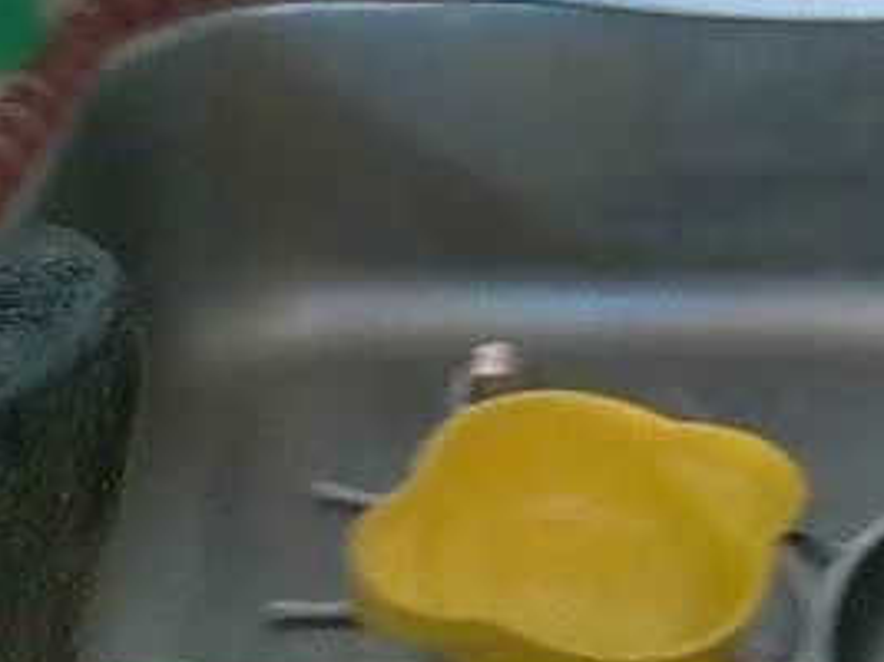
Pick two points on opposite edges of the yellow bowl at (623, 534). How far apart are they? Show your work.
Actual span ≈ 13.0 cm
Opposite edges: (349, 534), (789, 534)
Span in pixels = 789 - 349 = 440 px
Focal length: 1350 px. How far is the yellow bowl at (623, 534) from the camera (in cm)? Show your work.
Depth = focal length × actual span / span in pixels = 1350 × 13.0 / 440 = 39.9 cm
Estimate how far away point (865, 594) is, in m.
0.413
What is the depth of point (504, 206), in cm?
51.6
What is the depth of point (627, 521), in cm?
40.6
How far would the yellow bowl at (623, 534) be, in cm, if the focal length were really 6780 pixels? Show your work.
Depth = focal length × actual span / span in pixels = 6780 × 13.0 / 440 = 200.3 cm
